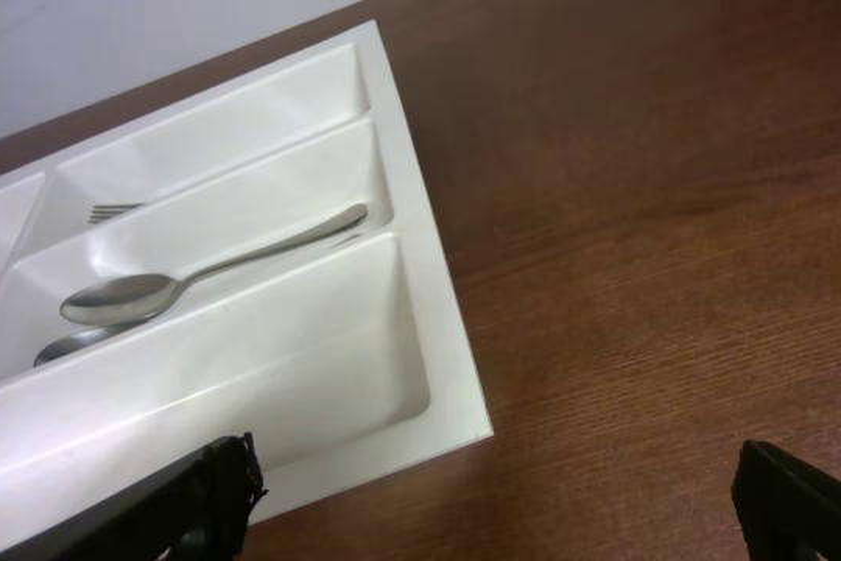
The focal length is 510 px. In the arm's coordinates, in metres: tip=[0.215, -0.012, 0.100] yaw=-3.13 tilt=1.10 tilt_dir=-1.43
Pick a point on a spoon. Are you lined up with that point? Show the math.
Spoon: at (128, 298)
Where the gripper would land if it went straight down: (566, 559)
Gap right in the picture ≈ -0.253 m
Gap up in the picture ≈ 0.147 m
Picture right, in the arm's axes = (cos(yaw), sin(yaw)) = (cos(-3.13), sin(-3.13)) = (-1.000, -0.012)
Picture up, in the arm's axes = (-sin(yaw), cos(yaw)) = (0.012, -1.000)
Move = gap right * picture right + gap up * picture up = -0.253 * (-1.000, -0.012) + 0.147 * (0.012, -1.000) = (0.255, -0.144) m
Goal = tip + move = (0.215, -0.012) + (0.255, -0.144) = (0.470, -0.156) m
Length of the move = sqrt(0.255^2 + (-0.144)^2) = 0.293 m
Lined up (within 0.02 m)? 0.293 >= 0.02, so no
